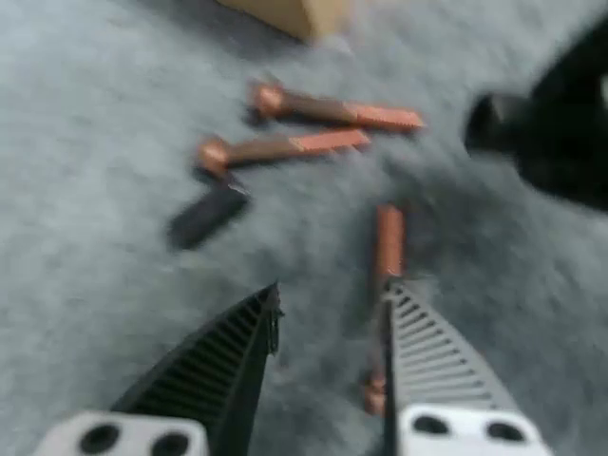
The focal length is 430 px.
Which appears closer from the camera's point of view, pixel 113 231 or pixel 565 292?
pixel 565 292

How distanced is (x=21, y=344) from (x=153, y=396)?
0.17 metres

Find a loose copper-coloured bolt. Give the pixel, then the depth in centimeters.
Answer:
(388, 241), 15.8 centimeters

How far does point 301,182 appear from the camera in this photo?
0.603 ft

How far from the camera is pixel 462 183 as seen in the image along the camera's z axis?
0.531ft

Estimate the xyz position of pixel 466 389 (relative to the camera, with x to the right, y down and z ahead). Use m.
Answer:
(0.030, 0.030, 0.081)

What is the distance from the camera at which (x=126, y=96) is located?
0.23 m

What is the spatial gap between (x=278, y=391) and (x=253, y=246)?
0.06 metres

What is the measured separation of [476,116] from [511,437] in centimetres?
7.4

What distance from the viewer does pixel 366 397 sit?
147 millimetres

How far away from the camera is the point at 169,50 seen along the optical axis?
234mm

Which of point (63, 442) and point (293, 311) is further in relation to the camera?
point (293, 311)

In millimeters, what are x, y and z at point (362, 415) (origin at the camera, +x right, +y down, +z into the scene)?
(21, 66, 152)

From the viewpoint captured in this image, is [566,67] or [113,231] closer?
[566,67]

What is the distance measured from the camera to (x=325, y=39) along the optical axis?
0.19 metres

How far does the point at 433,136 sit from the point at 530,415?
104 mm

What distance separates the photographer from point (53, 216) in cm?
22.6

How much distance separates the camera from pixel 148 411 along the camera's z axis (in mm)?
79
